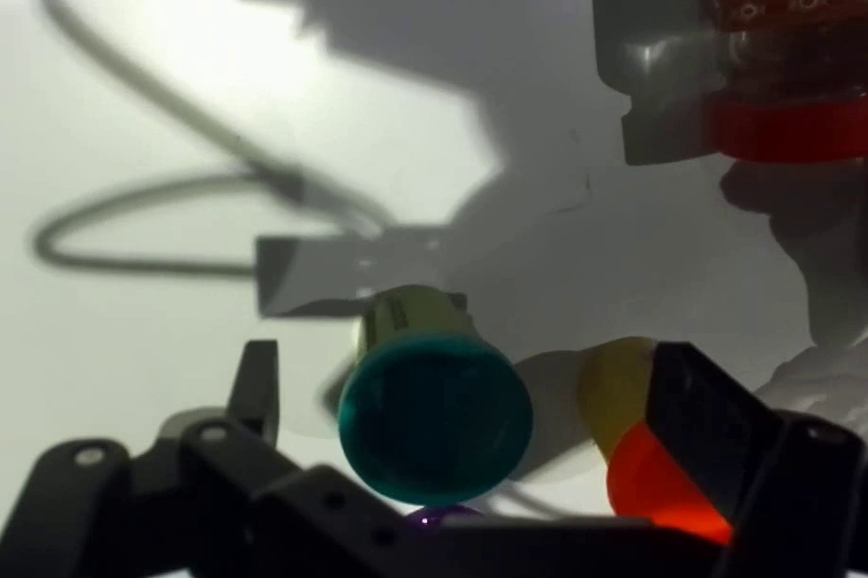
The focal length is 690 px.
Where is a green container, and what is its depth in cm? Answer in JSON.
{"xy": [435, 403], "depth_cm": 17.3}
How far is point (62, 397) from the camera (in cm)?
24.5
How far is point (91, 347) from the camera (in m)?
0.24
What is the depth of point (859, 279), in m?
0.23
